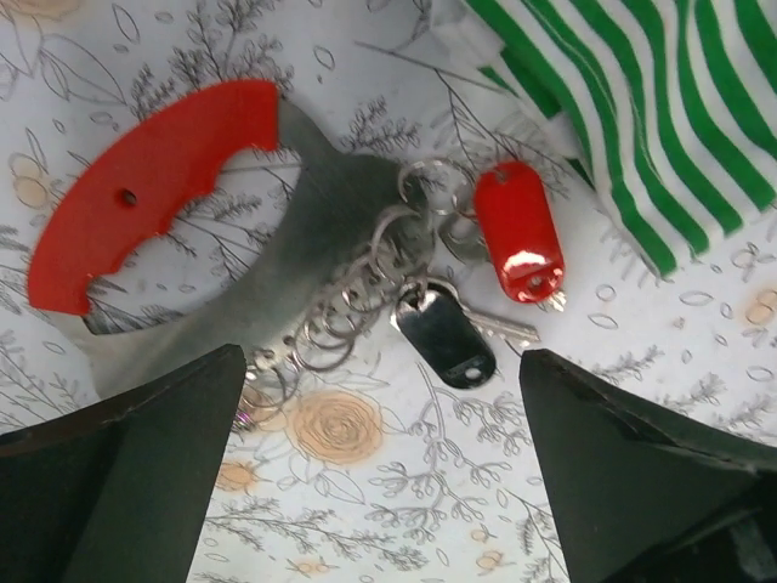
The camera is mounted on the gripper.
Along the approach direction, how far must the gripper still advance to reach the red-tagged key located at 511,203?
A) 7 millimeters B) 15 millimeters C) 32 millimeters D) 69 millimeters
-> C)
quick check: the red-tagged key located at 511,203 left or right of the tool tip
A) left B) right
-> B)
